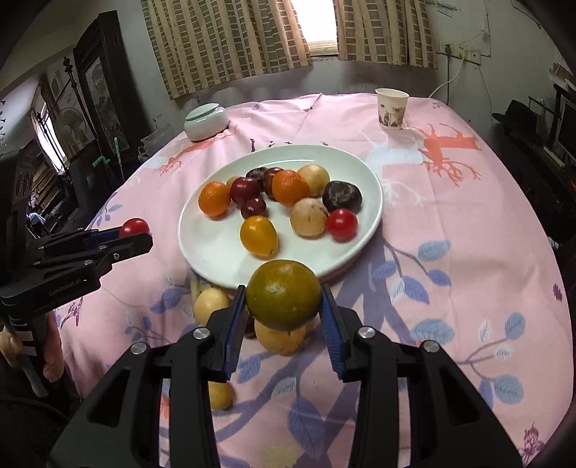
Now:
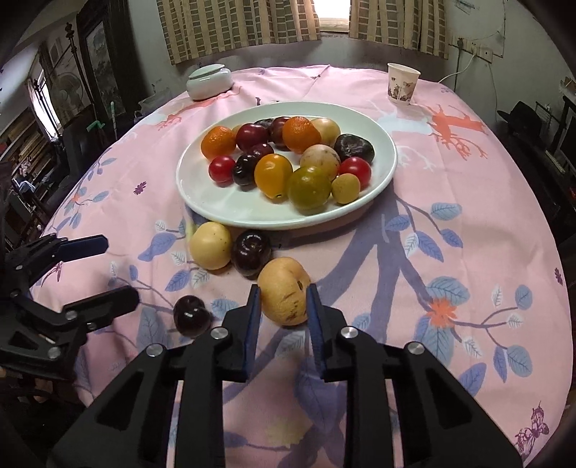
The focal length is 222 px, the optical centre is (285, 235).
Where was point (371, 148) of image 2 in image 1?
[358, 193]
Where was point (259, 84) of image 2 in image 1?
[254, 121]
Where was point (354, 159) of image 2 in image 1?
[340, 211]
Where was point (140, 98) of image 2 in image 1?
[142, 135]
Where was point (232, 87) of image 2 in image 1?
[228, 126]
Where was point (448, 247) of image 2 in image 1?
[435, 287]
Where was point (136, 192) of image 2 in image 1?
hidden
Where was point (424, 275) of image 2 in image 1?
[408, 320]
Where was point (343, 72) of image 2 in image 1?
[335, 100]
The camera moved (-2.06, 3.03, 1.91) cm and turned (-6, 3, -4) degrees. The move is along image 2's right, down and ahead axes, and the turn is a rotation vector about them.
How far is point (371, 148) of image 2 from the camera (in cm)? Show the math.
Same point in image 1: (358, 193)
Lens distortion: too large to triangulate
Estimated depth: about 21.7 cm
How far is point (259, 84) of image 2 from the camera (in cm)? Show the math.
Same point in image 1: (254, 121)
Lens distortion: too large to triangulate
Estimated depth: about 49.9 cm
